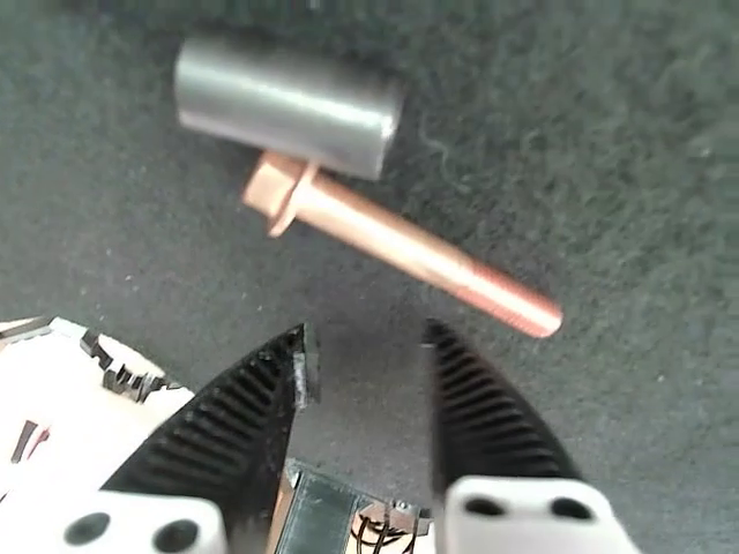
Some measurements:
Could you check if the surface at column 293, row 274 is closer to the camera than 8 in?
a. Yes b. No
a
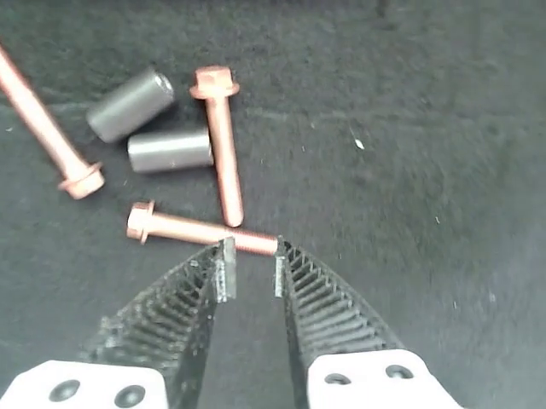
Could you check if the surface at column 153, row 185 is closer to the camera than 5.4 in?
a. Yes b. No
b
